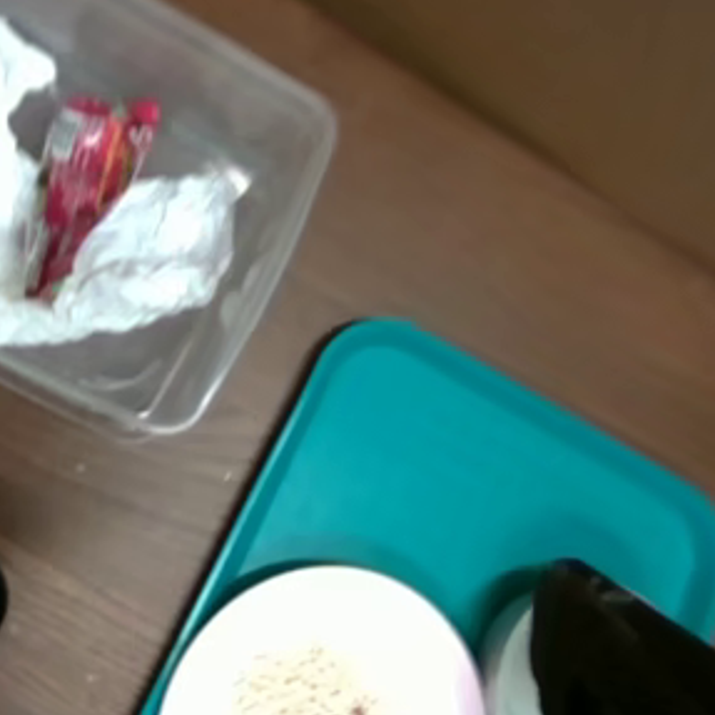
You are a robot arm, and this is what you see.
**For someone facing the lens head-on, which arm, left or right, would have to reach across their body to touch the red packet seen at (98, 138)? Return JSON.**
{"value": "left"}

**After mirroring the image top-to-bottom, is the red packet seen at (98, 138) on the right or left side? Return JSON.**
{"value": "left"}

